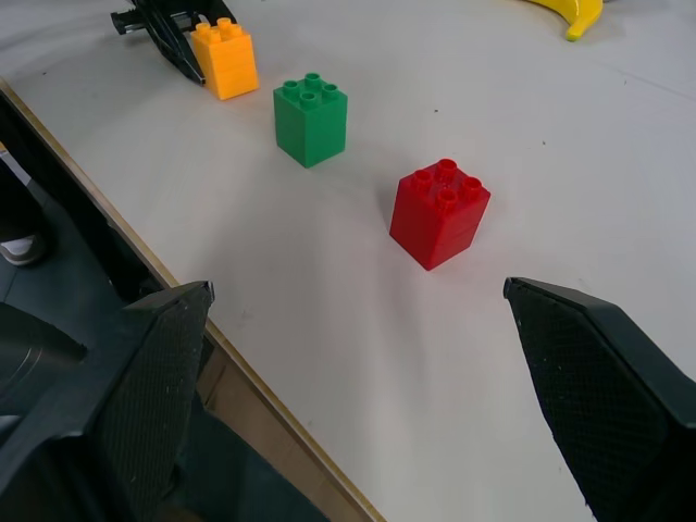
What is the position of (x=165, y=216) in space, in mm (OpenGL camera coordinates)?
(-94, 21, -231)

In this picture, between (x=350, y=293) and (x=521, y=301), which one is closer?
(x=521, y=301)

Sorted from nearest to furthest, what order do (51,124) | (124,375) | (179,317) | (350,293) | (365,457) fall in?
(124,375) → (179,317) → (365,457) → (350,293) → (51,124)

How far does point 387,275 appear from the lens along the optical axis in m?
0.212

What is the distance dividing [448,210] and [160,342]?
0.470 feet

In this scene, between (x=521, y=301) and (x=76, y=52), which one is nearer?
(x=521, y=301)

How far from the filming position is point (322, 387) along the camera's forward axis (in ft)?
0.574

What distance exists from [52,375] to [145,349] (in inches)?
18.19

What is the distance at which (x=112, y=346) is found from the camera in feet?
0.215

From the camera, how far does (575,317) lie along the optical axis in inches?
2.97

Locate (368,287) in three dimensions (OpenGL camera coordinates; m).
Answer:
(0.013, -0.015, -0.207)

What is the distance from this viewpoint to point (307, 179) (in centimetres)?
25.6

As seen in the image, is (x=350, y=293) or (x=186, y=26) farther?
(x=186, y=26)

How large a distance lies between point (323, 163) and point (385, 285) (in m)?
0.097

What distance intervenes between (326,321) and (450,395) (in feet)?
0.202

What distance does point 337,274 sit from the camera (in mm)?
211

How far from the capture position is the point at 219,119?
0.953 feet

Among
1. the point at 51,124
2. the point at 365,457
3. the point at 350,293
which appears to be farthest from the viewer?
the point at 51,124

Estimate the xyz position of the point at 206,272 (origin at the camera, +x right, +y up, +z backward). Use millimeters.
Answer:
(-65, -8, -208)

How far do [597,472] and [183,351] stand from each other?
0.252 feet

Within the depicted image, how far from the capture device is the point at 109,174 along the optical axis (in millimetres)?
250

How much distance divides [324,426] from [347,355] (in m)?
0.032

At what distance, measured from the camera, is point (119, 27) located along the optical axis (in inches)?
12.94
